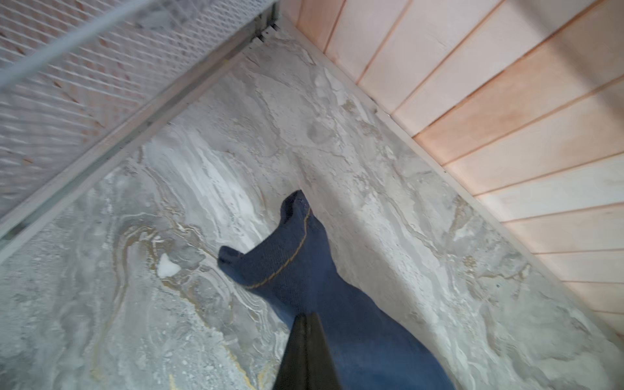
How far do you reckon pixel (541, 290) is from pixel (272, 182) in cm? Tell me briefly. Pixel (541, 290) and pixel (272, 182) sit about 42.0 centimeters from each other.
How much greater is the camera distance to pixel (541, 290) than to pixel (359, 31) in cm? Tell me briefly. The difference in camera distance, pixel (541, 290) minus pixel (359, 31), is 5.5 centimeters.
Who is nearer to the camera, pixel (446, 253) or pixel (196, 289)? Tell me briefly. Comparing pixel (446, 253) and pixel (196, 289), the smaller distance from the camera belongs to pixel (196, 289).
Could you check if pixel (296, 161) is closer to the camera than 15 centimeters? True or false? false
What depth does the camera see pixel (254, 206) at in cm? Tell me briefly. Along the camera's viewing axis, pixel (254, 206) is 24.2 centimeters out.
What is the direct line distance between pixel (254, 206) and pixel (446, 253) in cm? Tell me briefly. The estimated distance from pixel (446, 253) to pixel (254, 206) is 25.8 centimeters.
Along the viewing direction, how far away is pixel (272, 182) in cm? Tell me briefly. The distance between the lens and pixel (272, 182) is 25.3 centimeters.
